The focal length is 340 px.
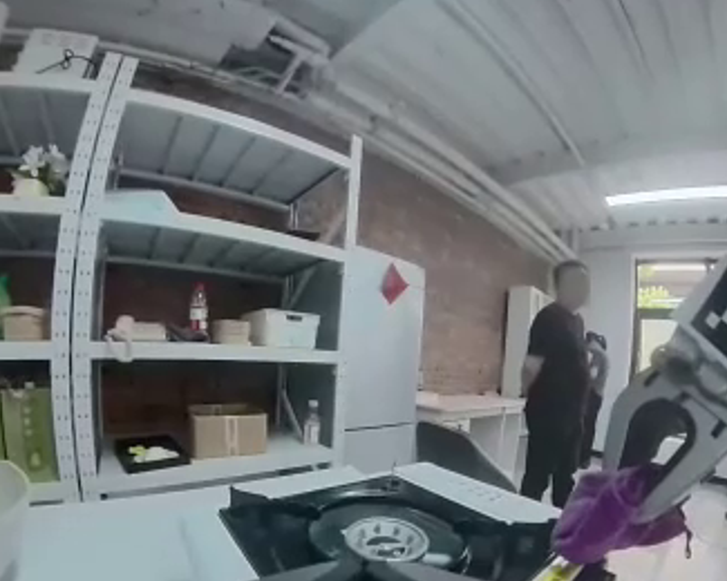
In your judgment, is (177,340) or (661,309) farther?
(661,309)

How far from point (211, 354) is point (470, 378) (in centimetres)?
271.8

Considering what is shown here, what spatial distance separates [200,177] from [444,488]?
1.799 m

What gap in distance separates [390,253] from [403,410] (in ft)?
4.242

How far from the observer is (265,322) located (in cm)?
127.7

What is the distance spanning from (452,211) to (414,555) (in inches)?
128.24

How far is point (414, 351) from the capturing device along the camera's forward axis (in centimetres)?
177.8

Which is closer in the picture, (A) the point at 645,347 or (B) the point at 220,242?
(B) the point at 220,242

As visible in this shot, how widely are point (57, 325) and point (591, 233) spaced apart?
5.325 meters

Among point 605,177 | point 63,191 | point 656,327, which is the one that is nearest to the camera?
point 63,191

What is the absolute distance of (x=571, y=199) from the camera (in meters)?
3.605

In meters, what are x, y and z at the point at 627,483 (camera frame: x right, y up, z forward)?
(0.187, -0.119, 0.173)

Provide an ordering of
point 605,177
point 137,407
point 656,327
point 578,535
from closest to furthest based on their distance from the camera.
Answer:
point 578,535, point 137,407, point 605,177, point 656,327

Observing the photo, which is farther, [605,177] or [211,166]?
[605,177]

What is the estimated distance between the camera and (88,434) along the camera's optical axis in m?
0.771

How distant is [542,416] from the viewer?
1.634 metres

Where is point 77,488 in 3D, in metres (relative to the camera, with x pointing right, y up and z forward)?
(-0.874, -0.525, 0.699)

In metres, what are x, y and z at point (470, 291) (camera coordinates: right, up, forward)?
(1.032, 0.016, 3.272)

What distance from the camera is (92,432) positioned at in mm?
784

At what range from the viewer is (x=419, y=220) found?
288.3 cm

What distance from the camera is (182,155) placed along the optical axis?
1440 millimetres

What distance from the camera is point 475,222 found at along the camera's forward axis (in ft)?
11.284

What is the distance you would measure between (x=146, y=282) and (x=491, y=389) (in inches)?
130.14
